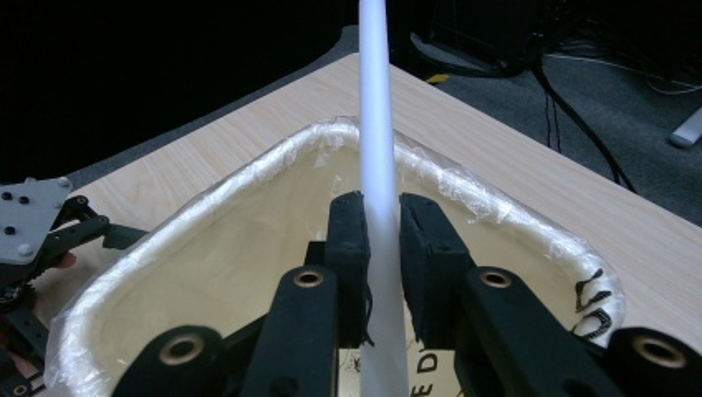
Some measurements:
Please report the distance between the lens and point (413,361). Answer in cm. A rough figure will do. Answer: From the viewpoint of this photo, point (413,361) is 21 centimeters away.
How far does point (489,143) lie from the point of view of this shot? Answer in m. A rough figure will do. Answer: From the lens, point (489,143) is about 0.40 meters away.
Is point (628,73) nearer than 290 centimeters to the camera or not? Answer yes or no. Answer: yes
